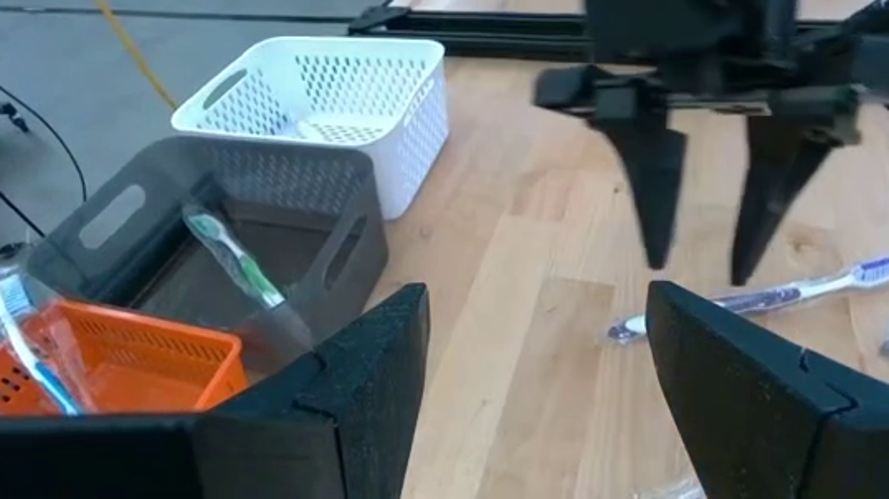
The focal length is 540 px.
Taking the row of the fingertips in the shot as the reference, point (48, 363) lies below it.
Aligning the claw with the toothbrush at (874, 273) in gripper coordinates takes 0.230 meters to the right and 0.096 meters down.
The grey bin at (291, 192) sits 0.352 meters from the gripper's fingertips.
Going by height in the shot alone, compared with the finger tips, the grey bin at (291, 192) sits higher.
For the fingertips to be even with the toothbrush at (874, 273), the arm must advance 0.199 meters.
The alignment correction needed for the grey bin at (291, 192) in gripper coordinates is 0.164 meters to the left and 0.078 meters down.
